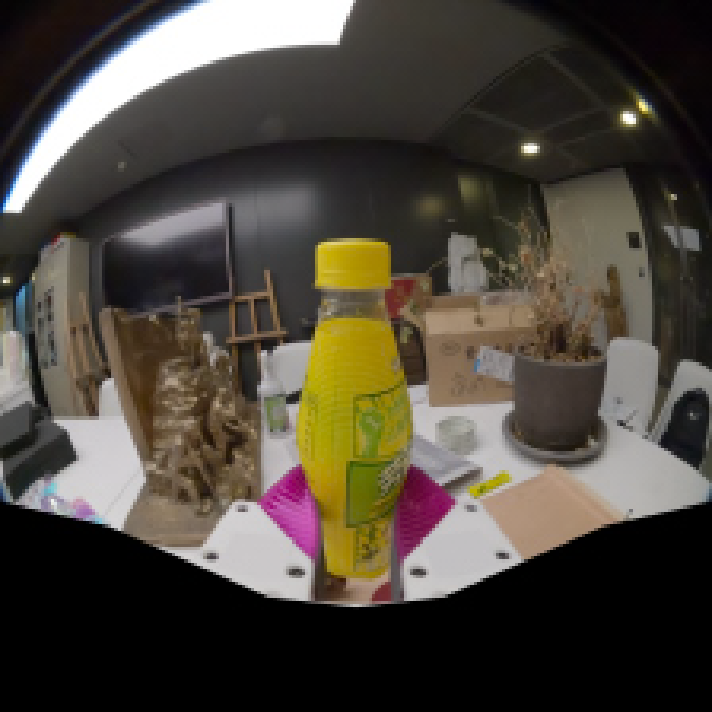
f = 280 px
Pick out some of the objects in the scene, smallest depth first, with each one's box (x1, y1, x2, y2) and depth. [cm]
brown paper folder: [483, 464, 623, 559]; 30.3 cm
potted dried plant: [480, 207, 607, 451]; 38.3 cm
bronze sculpture: [99, 299, 261, 547]; 38.6 cm
clear bottle: [257, 353, 289, 435]; 66.5 cm
cardboard box: [423, 296, 534, 407]; 73.9 cm
white chair: [273, 340, 312, 397]; 166.8 cm
black television: [102, 203, 232, 315]; 194.6 cm
wooden easel: [226, 270, 286, 391]; 222.4 cm

